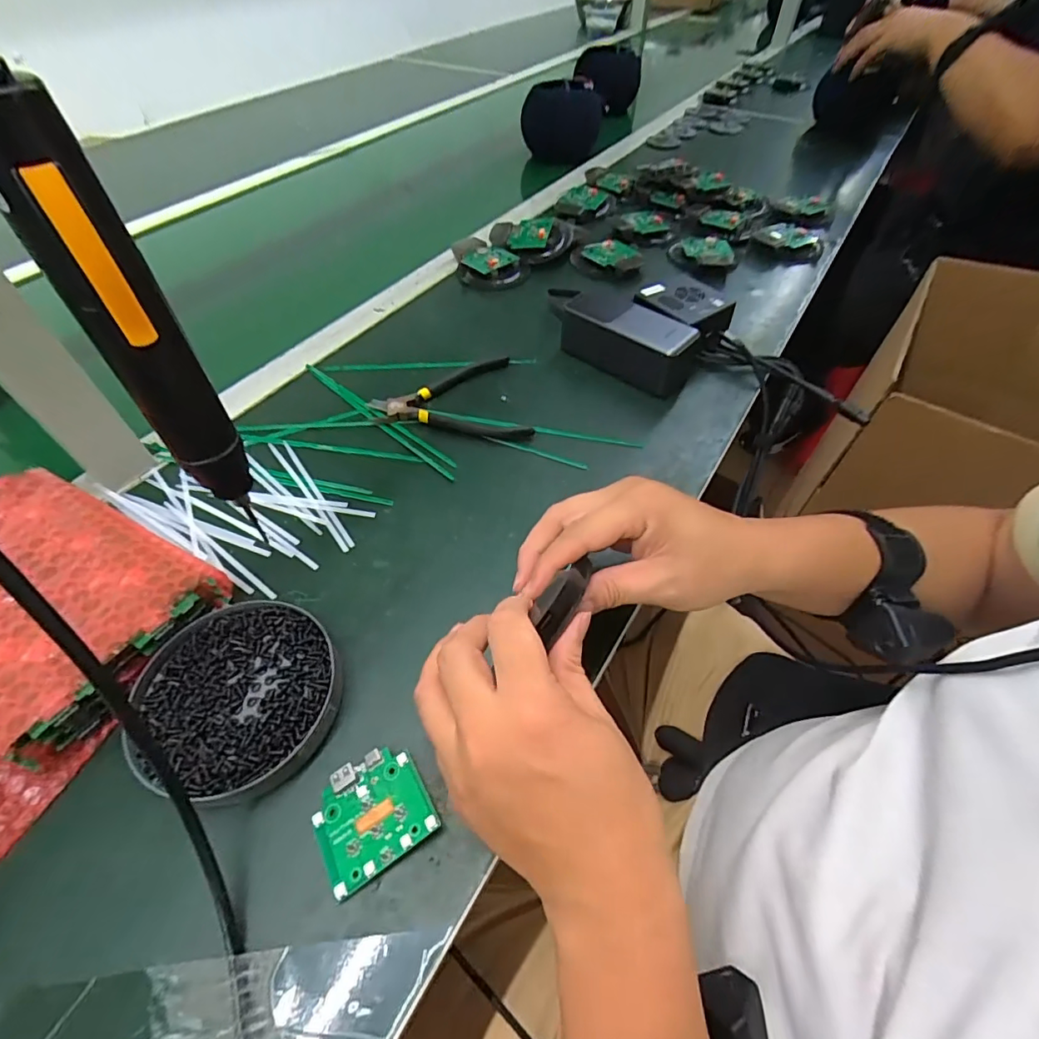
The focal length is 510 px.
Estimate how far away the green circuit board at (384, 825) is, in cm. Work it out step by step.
Edge pixels: (318, 846), (428, 791)
Physical size across the view ~ 6.5 cm
Size in pixels = sqrt((428 - 318)**2 + (846 - 791)**2) = 123 px
Depth = focal length * physical size / size in pixels = 510 * 6.5 / 123 = 27.0 cm
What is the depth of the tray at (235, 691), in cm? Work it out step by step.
Edge pixels: (159, 744), (332, 641)
Physical size across the view ~ 12.0 cm
Size in pixels = sqrt((332 - 159)**2 + (744 - 641)**2) = 201 px
Depth = focal length * physical size / size in pixels = 510 * 12.0 / 201 = 30.4 cm
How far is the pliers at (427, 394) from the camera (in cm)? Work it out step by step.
Edge pixels: (374, 408), (510, 362)
Physical size across the view ~ 13.5 cm
Size in pixels = sqrt((510 - 374)**2 + (408 - 362)**2) = 144 px
Depth = focal length * physical size / size in pixels = 510 * 13.5 / 144 = 47.8 cm
